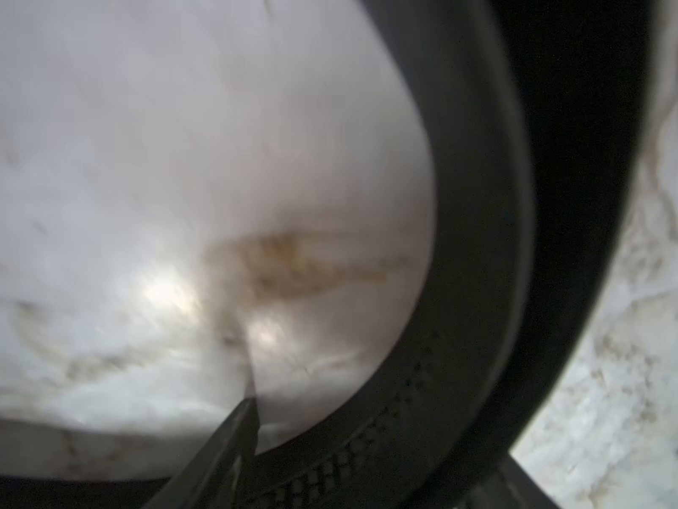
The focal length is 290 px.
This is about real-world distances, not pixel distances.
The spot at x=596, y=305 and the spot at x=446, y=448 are 7.9 cm apart.
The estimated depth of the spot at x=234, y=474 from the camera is 8.0 cm.
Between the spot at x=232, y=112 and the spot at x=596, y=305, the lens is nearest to the spot at x=232, y=112.
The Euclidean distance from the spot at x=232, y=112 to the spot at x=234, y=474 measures 8.7 cm.
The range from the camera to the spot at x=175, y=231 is 7.1 cm.
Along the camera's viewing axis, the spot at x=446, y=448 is 7.6 cm out.
